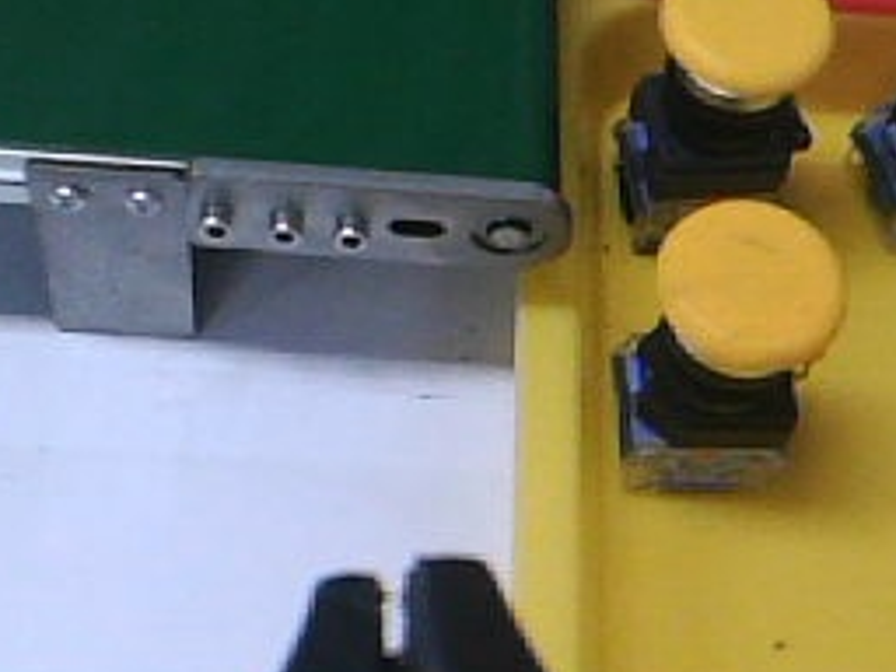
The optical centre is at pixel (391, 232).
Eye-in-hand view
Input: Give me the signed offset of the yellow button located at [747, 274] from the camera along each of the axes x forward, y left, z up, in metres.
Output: (0.338, -0.070, -0.008)
